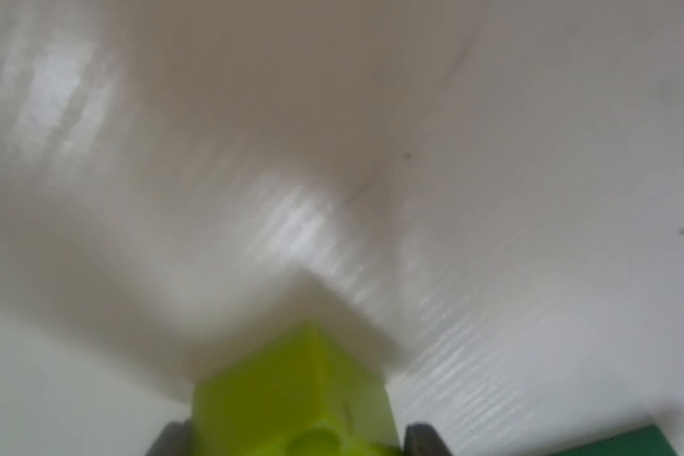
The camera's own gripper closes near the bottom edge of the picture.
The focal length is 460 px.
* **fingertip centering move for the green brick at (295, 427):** Left: 0cm; up: 2cm.
